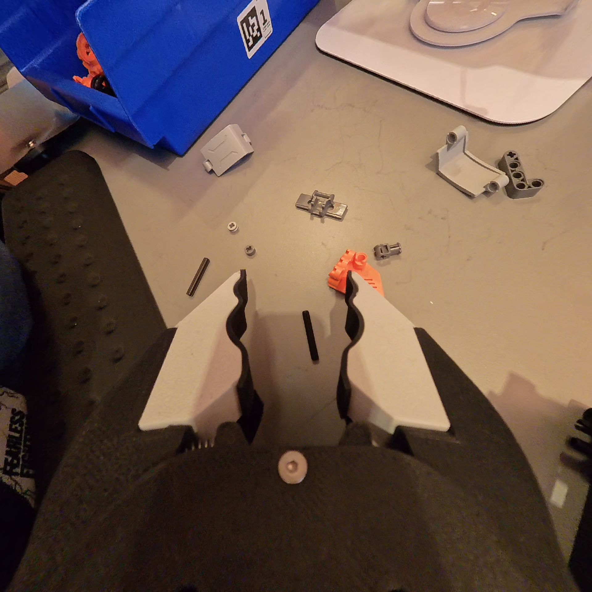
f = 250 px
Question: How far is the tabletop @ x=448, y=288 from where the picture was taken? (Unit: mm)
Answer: 148 millimetres

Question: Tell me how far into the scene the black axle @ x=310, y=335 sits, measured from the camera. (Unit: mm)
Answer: 154 millimetres

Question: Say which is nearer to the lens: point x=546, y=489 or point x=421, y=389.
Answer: point x=421, y=389

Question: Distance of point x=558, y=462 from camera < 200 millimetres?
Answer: yes

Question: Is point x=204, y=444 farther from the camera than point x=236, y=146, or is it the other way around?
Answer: point x=236, y=146

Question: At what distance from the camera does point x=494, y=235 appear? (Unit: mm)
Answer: 152 millimetres

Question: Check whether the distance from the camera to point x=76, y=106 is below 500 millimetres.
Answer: yes

